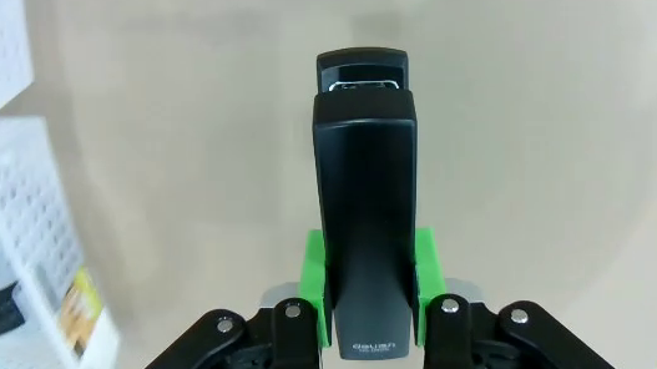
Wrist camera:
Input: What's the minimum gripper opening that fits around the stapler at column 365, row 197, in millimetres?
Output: 25 mm.
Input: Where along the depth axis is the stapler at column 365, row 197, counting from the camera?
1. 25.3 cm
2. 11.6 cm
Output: 2
